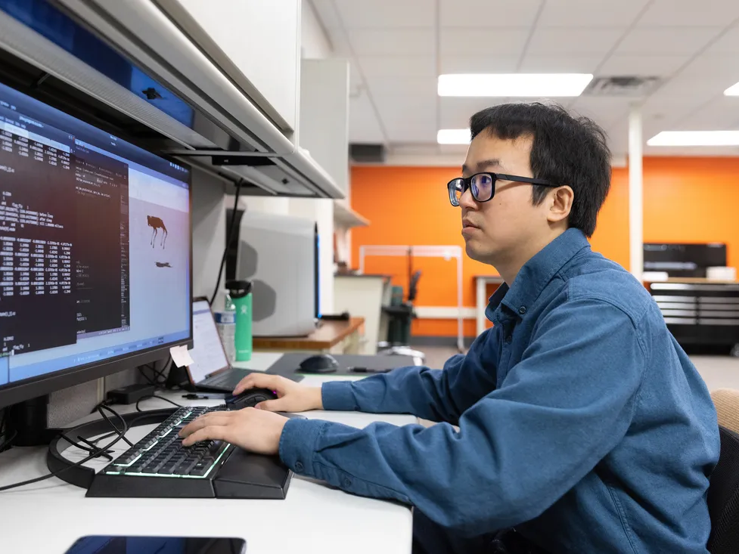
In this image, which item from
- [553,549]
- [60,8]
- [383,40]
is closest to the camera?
[60,8]

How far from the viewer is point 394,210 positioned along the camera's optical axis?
7691 millimetres

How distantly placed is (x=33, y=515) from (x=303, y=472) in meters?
0.30

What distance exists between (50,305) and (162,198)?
0.38 meters

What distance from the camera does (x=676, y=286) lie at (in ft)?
21.7

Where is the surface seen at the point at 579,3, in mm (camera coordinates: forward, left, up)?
(3281, -1248, 1634)

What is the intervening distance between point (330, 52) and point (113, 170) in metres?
3.60

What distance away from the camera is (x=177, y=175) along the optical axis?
1054 millimetres

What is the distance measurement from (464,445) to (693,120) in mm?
6377

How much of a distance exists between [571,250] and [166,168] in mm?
728

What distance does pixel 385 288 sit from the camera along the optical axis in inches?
232

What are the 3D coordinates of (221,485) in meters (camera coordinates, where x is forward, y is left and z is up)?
(0.63, 0.17, -0.25)

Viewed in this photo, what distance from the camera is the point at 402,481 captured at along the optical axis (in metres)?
0.63

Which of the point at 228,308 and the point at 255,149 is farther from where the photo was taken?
the point at 228,308

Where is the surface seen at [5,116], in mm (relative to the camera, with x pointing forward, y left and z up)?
(586, 401, 177)

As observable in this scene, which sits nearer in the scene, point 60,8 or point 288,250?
point 60,8

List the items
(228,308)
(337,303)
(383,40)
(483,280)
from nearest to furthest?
(228,308) → (383,40) → (337,303) → (483,280)

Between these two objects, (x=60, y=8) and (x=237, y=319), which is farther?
(x=237, y=319)

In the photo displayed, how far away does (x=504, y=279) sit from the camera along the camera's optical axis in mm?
1058

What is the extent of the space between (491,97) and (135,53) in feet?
15.9

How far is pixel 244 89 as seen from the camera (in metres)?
0.88

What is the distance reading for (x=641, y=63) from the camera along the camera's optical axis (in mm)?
4248

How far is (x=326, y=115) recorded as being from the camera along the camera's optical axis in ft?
6.81
